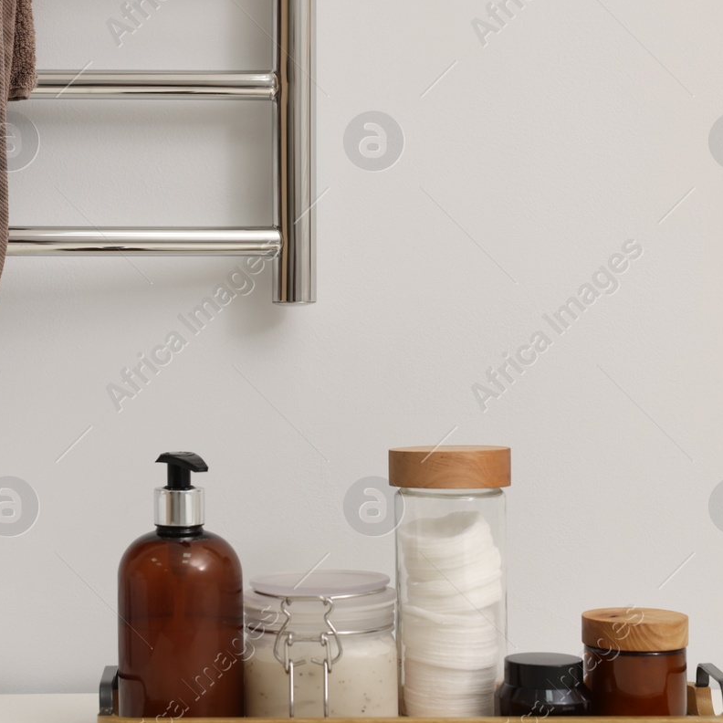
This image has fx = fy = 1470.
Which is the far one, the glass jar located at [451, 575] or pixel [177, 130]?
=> The farther one is pixel [177, 130].
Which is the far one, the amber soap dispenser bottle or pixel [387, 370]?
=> The farther one is pixel [387, 370].
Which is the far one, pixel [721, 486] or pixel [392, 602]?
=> The farther one is pixel [721, 486].
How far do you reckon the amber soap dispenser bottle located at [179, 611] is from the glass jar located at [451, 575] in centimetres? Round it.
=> The distance is about 17 cm.
